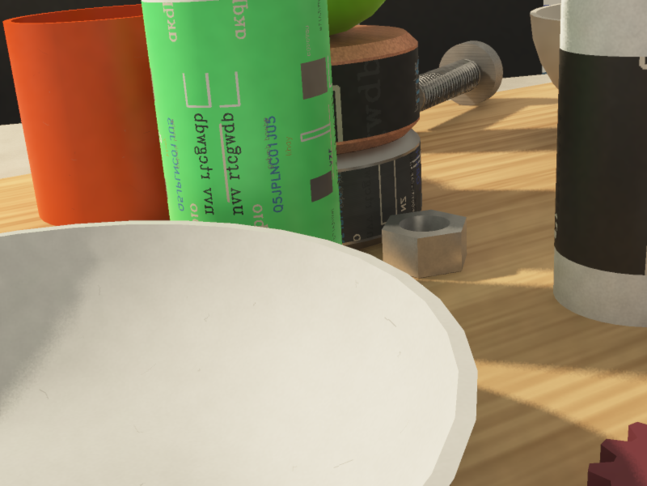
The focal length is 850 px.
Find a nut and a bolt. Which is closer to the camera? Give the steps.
Nut: at (425, 245), depth ~ 26.8 cm
Bolt: at (462, 76), depth ~ 49.7 cm
Comparison: 26.8 < 49.7
Closer: nut
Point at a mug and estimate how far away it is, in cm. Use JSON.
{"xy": [89, 115], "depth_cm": 32.5}
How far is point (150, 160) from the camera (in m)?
0.335
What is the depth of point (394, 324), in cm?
17.0
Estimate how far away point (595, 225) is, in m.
0.227
